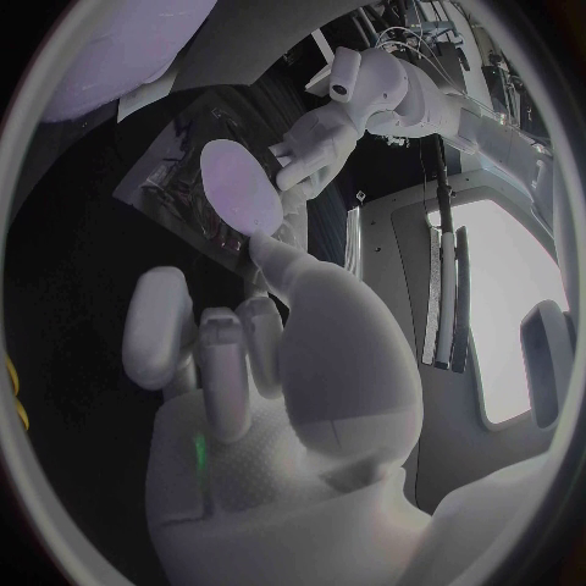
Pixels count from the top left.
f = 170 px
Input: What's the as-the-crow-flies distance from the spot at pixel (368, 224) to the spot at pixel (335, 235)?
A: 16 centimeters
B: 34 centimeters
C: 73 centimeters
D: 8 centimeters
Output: C
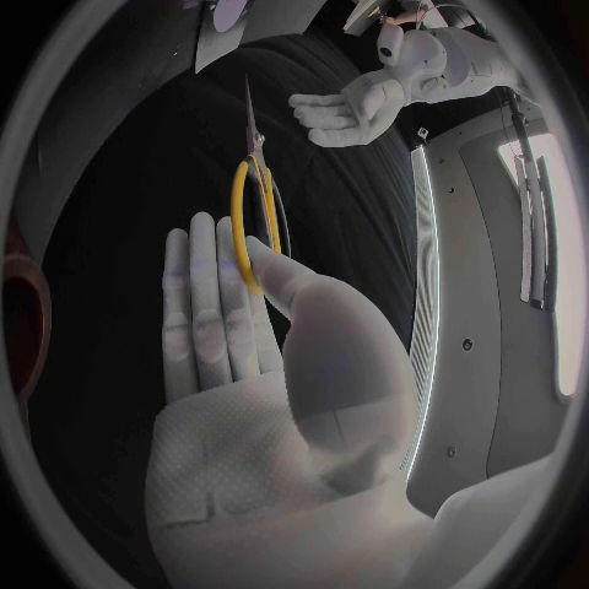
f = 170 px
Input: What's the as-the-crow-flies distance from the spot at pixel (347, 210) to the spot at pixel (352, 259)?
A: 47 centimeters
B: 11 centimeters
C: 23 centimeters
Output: C
